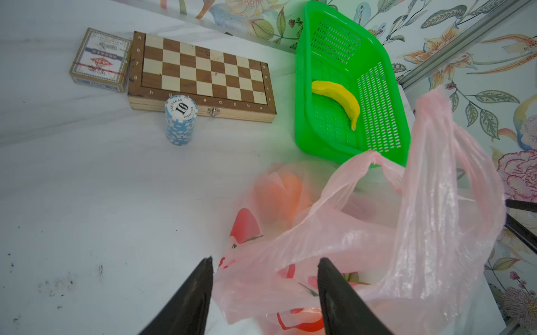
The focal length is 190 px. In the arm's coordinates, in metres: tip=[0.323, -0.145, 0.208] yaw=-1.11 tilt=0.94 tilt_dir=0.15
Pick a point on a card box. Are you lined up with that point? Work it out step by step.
Card box: at (100, 59)
Where the gripper would land, going straight down: (209, 259)
Offset right in the picture ≈ -0.186 m
Offset up in the picture ≈ 0.254 m
Picture right, in the arm's axes = (cos(yaw), sin(yaw)) = (cos(-1.11), sin(-1.11)) = (0.445, -0.896)
Picture up, in the arm's axes = (-sin(yaw), cos(yaw)) = (0.896, 0.445)
Move = offset right × picture right + offset up × picture up = -0.186 × (0.445, -0.896) + 0.254 × (0.896, 0.445) = (0.145, 0.280) m
Goal = tip + move = (0.323, -0.145) + (0.145, 0.280) = (0.468, 0.135) m
Length of the move = √(0.145² + 0.280²) = 0.315 m
Lined up (within 0.02 m)? 0.315 ≥ 0.02, so no
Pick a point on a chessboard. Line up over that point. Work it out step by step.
Chessboard: at (203, 73)
Where the gripper would land, going straight down: (209, 259)
Offset right in the picture ≈ -0.043 m
Offset up in the picture ≈ 0.277 m
Picture right, in the arm's axes = (cos(yaw), sin(yaw)) = (cos(-1.11), sin(-1.11)) = (0.445, -0.896)
Picture up, in the arm's axes = (-sin(yaw), cos(yaw)) = (0.896, 0.445)
Move = offset right × picture right + offset up × picture up = -0.043 × (0.445, -0.896) + 0.277 × (0.896, 0.445) = (0.229, 0.162) m
Goal = tip + move = (0.323, -0.145) + (0.229, 0.162) = (0.552, 0.017) m
Length of the move = √(0.229² + 0.162²) = 0.281 m
Lined up to begin with (within 0.02 m)? 0.281 ≥ 0.02, so no
